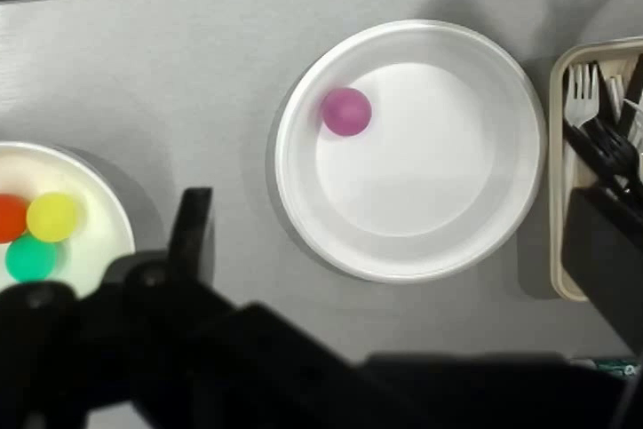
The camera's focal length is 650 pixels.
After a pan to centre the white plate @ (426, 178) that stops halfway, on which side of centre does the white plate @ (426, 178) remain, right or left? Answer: right
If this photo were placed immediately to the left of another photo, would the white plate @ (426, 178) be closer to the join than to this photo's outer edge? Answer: yes
